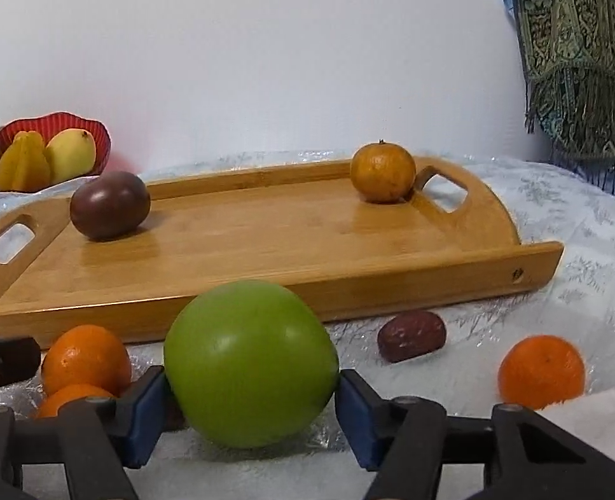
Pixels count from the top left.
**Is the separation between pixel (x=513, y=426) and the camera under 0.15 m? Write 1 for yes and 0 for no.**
1

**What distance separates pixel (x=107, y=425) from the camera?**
0.092 m

